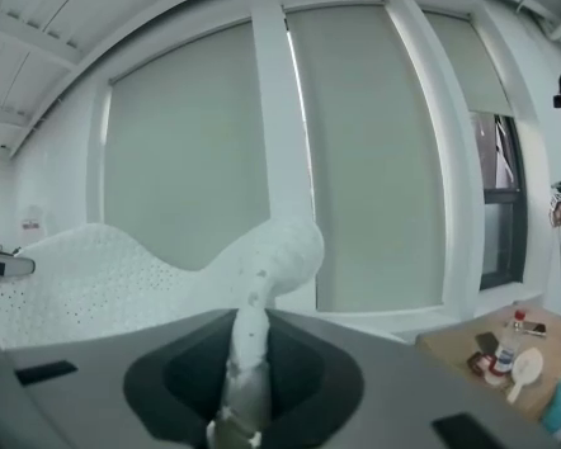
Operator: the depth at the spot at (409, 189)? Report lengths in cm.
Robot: 100.4 cm.
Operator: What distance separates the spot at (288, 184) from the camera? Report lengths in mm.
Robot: Maybe 940 mm.
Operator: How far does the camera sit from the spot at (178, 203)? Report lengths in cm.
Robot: Roughly 117.5 cm from the viewpoint.
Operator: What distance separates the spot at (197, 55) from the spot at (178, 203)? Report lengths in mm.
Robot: I get 1185 mm.
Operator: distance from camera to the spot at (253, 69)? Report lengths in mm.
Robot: Looks like 1044 mm.
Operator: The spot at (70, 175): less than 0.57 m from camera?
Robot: no
